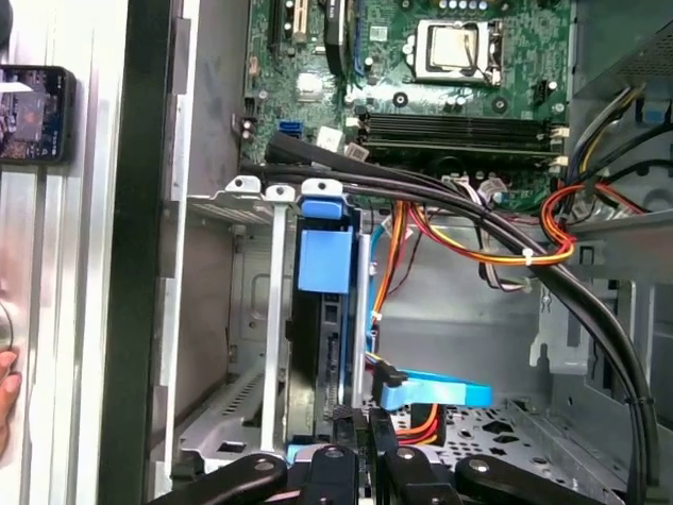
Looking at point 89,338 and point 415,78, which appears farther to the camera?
point 89,338

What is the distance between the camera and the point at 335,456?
0.363 feet

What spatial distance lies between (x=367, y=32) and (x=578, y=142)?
180mm

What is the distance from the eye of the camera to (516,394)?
0.326 metres

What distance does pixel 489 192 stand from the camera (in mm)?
306

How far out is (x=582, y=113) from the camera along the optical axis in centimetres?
32.3

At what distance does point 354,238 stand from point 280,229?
0.033 m

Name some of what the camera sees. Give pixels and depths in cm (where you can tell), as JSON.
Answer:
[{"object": "disk", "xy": [324, 317], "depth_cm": 18.3}, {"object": "blue bracket", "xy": [324, 261], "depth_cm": 17.9}, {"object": "blue data cable", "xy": [432, 393]}, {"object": "metal drive cage", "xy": [274, 348], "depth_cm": 18.2}, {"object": "motherboard", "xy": [443, 71], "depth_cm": 31.3}]

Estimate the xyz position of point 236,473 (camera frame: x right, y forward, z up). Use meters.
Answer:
(-0.024, 0.099, -0.053)

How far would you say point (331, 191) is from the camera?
178 mm

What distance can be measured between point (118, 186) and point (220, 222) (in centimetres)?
12.1

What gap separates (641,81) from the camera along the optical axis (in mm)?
291

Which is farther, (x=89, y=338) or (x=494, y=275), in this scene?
(x=89, y=338)

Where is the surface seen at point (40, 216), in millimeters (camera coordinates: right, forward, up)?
(-248, 350, 30)

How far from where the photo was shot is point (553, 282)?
234 millimetres

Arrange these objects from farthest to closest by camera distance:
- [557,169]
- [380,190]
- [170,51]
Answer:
[557,169] → [380,190] → [170,51]

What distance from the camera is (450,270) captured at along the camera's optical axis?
0.332 m

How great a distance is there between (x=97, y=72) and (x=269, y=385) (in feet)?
1.039
